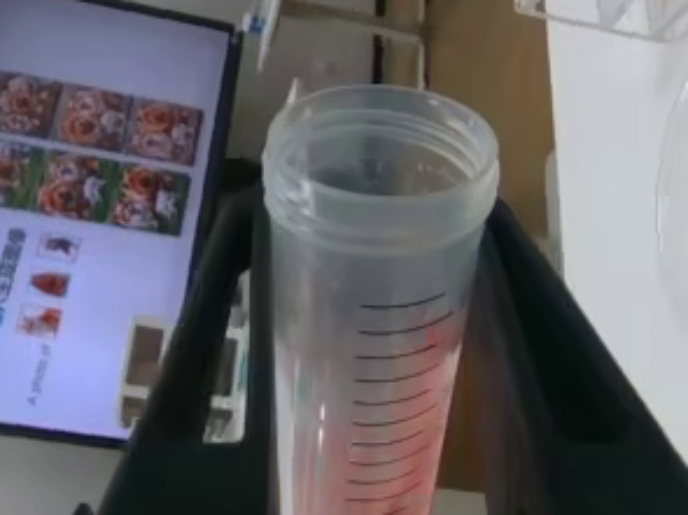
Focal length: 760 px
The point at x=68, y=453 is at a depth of 2.89 meters.
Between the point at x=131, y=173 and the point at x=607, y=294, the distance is 2.85 meters.
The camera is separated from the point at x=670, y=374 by 0.30 meters.
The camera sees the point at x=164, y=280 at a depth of 2.89 meters.
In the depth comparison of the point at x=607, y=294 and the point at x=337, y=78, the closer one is the point at x=607, y=294.
